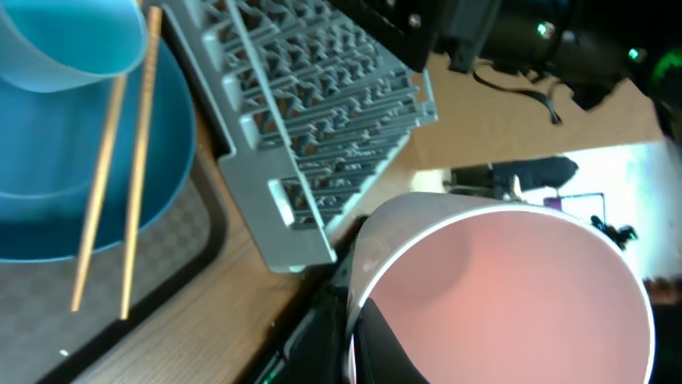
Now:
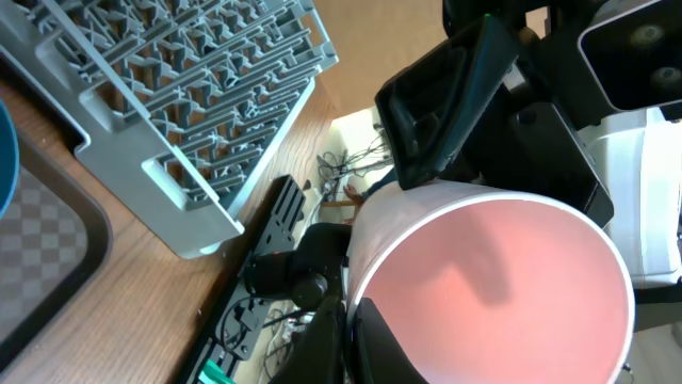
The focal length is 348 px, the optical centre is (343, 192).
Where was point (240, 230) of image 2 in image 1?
[333, 258]
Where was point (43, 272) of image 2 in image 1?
[174, 254]
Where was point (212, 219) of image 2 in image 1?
[311, 242]
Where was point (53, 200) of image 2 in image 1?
[195, 194]
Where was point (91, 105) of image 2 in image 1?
[247, 126]
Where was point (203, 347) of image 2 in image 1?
[270, 358]
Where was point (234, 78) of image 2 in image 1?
[345, 119]
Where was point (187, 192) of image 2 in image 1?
[294, 213]
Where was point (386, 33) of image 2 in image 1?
[487, 101]
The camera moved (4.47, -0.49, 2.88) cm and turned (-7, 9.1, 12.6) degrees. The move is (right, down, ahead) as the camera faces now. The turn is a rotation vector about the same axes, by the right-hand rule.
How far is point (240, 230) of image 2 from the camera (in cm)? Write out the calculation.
In image 1: (333, 258)
Lens distortion: small
Without the rotation = (333, 258) rotated by (7, -9.1, -12.6) degrees = (288, 222)
Parallax in x = 288 - 240 = 48 px
Pixels from centre = 288 - 343 = -55 px
Depth = (focal length × move right - pixels from centre × move ahead) / parallax = (348 × 4.47 - (-55) × 2.88) / 48 = (1555.56 - (-158.4)) / 48 = 1713.96 / 48 = 35.7 cm
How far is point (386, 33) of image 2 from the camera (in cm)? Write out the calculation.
In image 1: (487, 101)
Lens distortion: small
Without the rotation = (487, 101) rotated by (7, -9.1, -12.6) degrees = (404, 36)
Parallax in x = 404 - 386 = 18 px
Pixels from centre = 404 - 343 = 61 px
Depth = (focal length × move right - pixels from centre × move ahead) / parallax = (348 × 4.47 - 61 × 2.88) / 18 = (1555.56 - 175.68) / 18 = 1379.88 / 18 = 76.7 cm
